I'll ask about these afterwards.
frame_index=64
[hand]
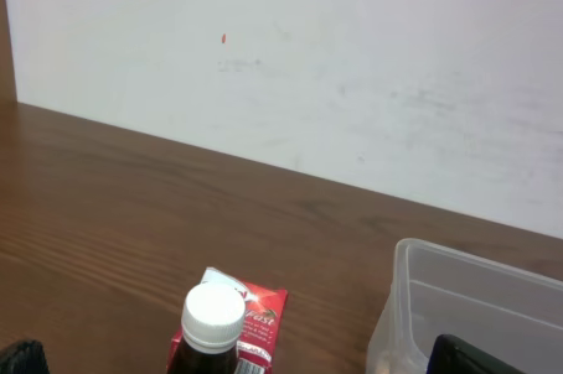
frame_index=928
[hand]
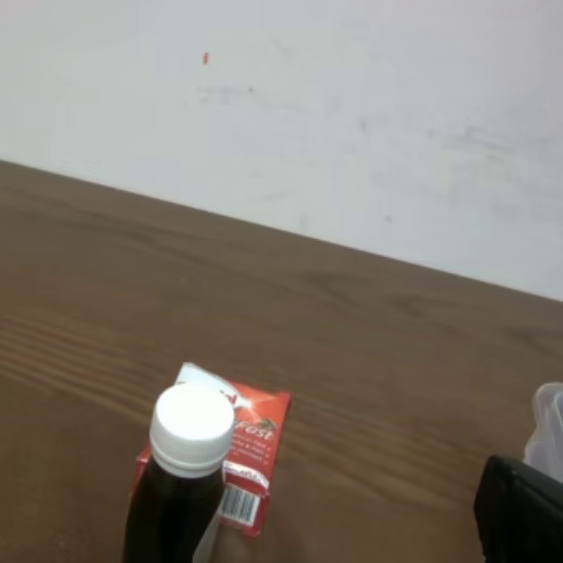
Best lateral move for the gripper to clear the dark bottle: right.
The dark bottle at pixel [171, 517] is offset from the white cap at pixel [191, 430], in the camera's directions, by 8 mm to the left, 35 mm down and 11 mm forward.
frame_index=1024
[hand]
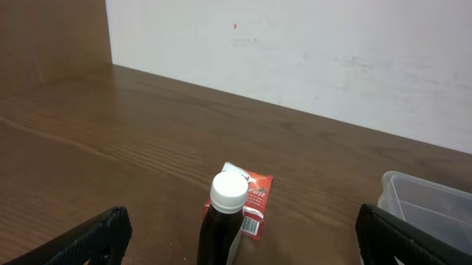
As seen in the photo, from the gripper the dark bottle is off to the left.
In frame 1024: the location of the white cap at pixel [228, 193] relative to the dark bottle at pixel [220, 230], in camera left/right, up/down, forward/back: 8 mm to the right, 33 mm up and 11 mm back
